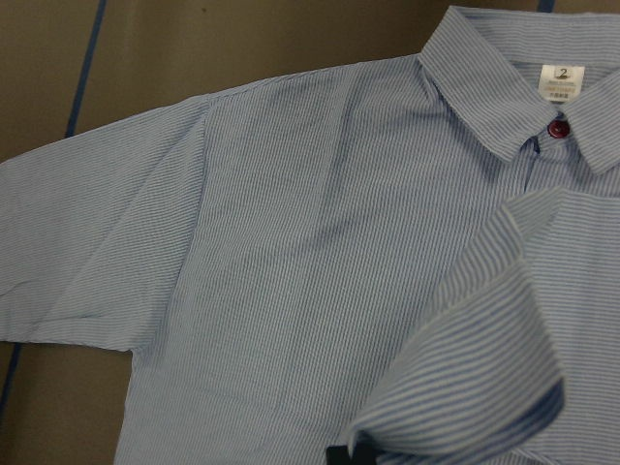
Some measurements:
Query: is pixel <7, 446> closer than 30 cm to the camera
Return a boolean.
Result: false
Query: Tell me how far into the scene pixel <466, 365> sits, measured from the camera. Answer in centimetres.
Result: 16.4 cm
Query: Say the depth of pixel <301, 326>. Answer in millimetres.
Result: 332 mm
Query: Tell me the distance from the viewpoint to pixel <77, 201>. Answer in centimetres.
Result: 42.0 cm
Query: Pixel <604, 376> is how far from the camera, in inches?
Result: 10.6 in
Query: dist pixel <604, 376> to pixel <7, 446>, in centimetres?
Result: 49.8 cm
